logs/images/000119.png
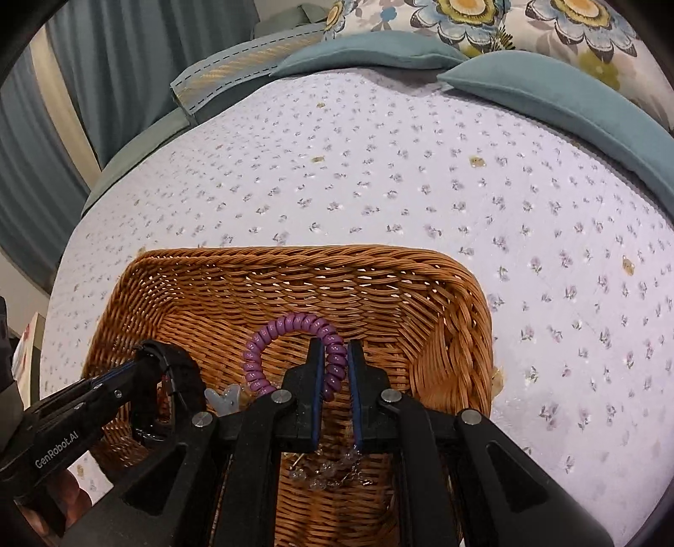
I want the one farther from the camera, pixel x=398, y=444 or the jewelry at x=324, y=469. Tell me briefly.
The jewelry at x=324, y=469 is deeper.
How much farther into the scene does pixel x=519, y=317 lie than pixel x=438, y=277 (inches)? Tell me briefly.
Approximately 1.7 inches.
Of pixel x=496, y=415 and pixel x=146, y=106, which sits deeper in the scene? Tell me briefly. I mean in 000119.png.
I'd go with pixel x=146, y=106.
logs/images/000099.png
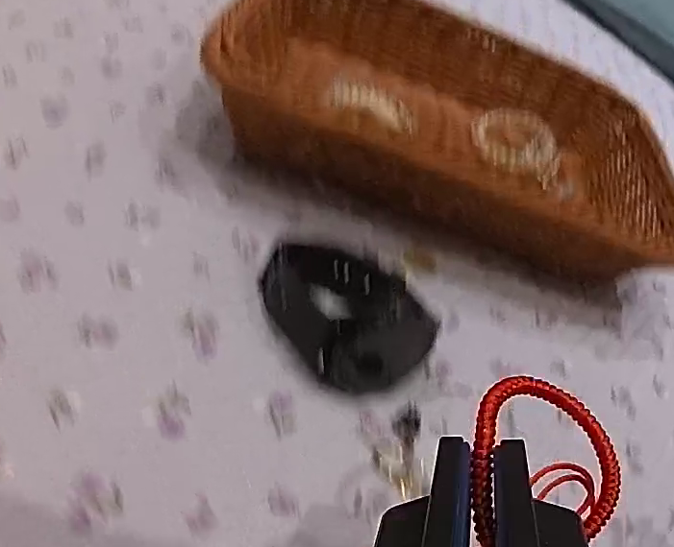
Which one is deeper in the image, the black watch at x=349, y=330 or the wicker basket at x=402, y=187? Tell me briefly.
That's the wicker basket.
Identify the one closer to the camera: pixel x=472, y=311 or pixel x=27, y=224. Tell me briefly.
pixel x=27, y=224
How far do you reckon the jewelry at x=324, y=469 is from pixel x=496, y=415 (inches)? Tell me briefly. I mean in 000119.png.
4.2 inches
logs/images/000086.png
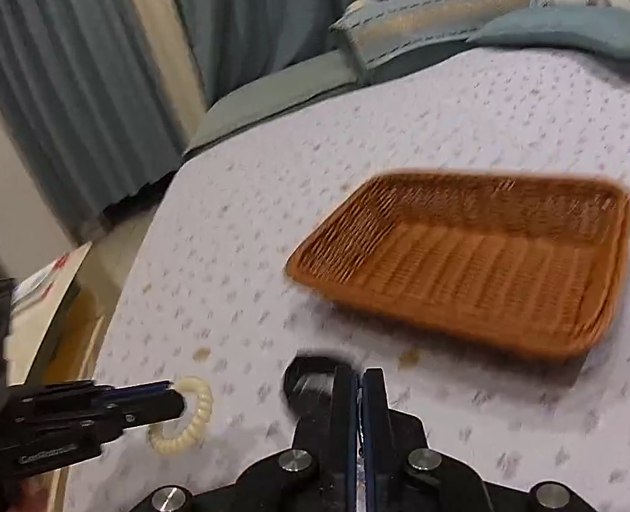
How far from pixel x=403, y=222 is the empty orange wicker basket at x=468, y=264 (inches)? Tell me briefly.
I'd say 4.5 inches.
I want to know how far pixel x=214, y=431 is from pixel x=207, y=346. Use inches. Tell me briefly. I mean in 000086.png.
They're about 4.4 inches apart.
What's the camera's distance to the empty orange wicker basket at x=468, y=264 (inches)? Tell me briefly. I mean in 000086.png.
14.2 inches or so.
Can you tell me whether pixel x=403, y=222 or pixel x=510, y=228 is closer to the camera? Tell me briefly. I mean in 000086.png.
Pixel x=510, y=228 is closer.
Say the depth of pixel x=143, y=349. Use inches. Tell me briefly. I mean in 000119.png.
Close to 5.1 inches.
